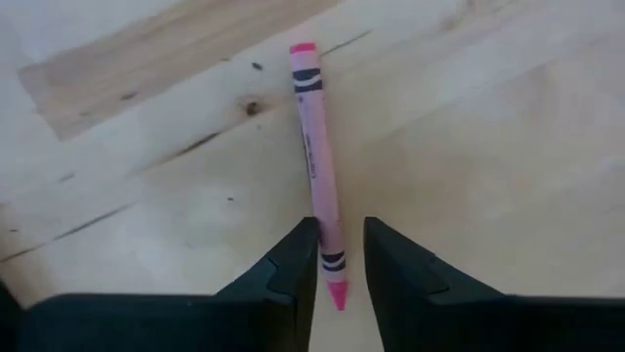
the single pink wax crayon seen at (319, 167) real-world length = 9cm
